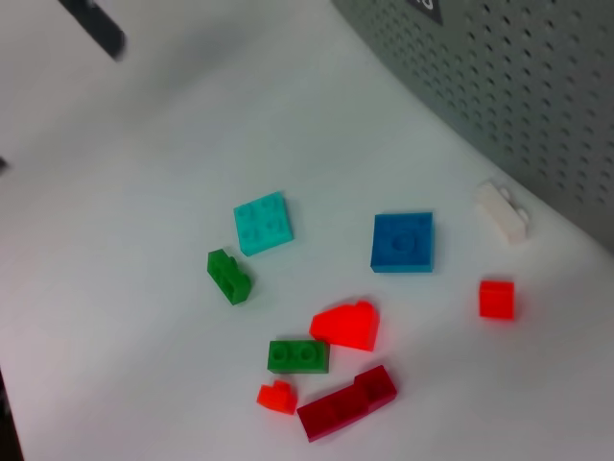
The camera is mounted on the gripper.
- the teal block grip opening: 33 millimeters
